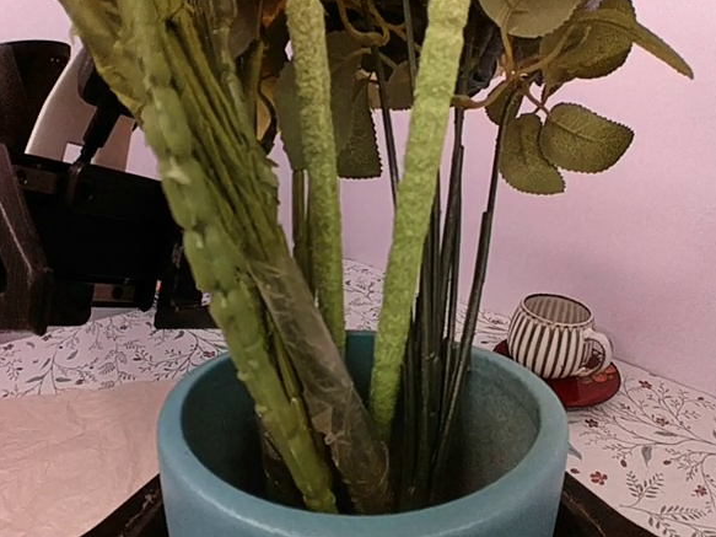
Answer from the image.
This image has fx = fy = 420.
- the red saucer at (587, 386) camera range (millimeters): 399
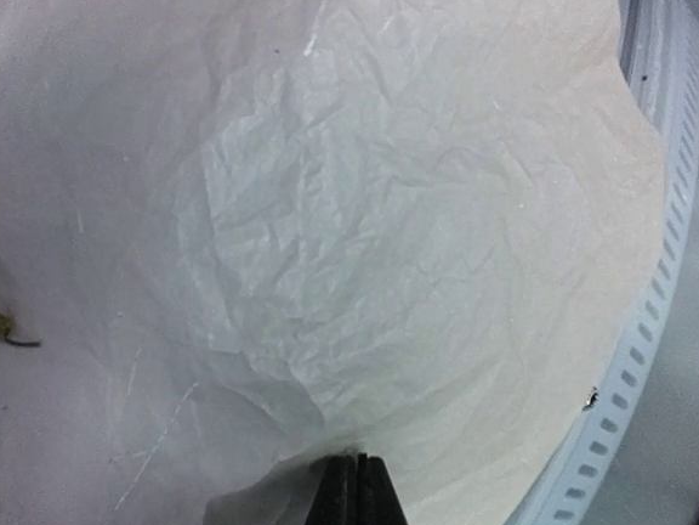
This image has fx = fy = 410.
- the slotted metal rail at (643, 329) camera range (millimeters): 151
